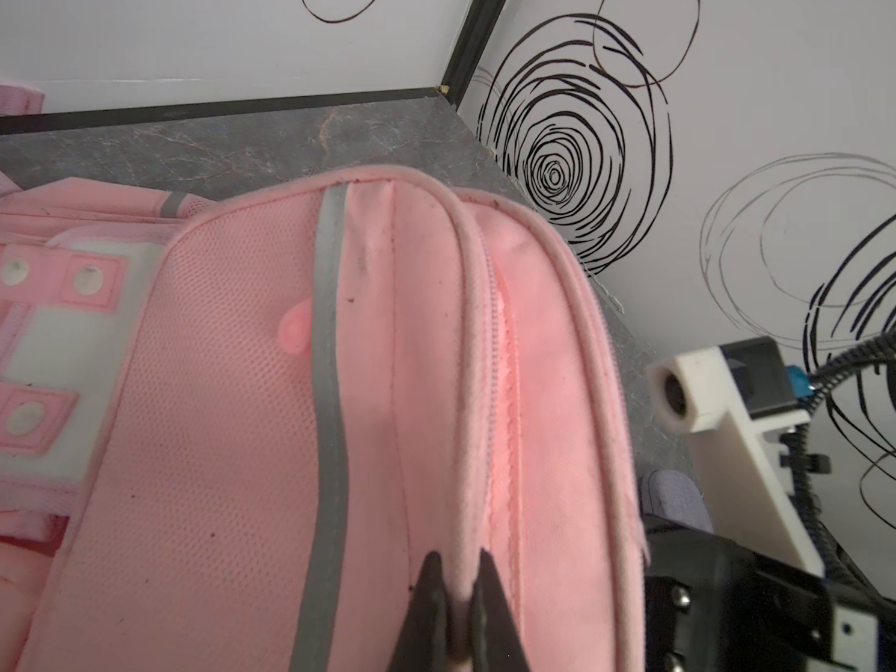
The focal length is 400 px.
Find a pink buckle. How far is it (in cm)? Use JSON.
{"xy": [40, 276], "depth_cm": 21.9}
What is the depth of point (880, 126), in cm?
35.7
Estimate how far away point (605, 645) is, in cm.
9.9
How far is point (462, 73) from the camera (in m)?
0.611
